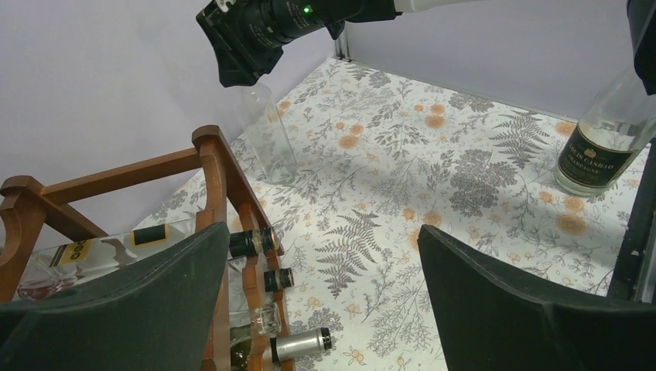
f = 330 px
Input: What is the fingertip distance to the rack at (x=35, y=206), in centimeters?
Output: That's about 36.7 centimeters.
